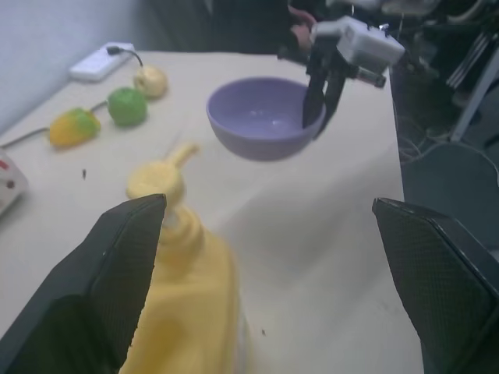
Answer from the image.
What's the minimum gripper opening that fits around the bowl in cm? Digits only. 12
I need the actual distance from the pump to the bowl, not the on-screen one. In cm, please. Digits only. 23
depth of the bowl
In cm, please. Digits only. 36
